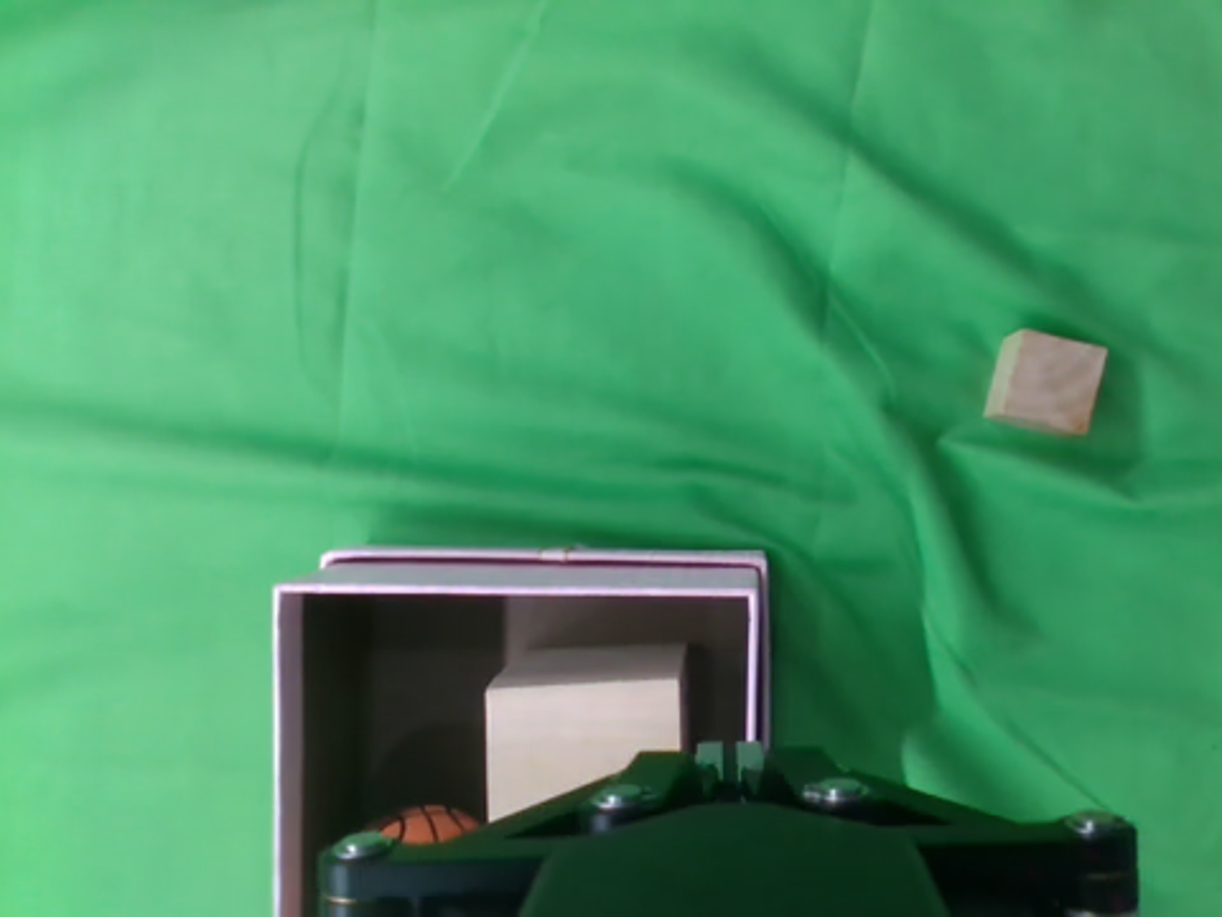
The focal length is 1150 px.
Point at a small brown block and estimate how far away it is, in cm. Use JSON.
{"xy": [1052, 368], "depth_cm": 39.9}
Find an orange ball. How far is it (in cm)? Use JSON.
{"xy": [428, 818], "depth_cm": 38.2}
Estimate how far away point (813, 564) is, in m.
0.424
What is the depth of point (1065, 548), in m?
0.424
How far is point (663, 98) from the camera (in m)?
0.425
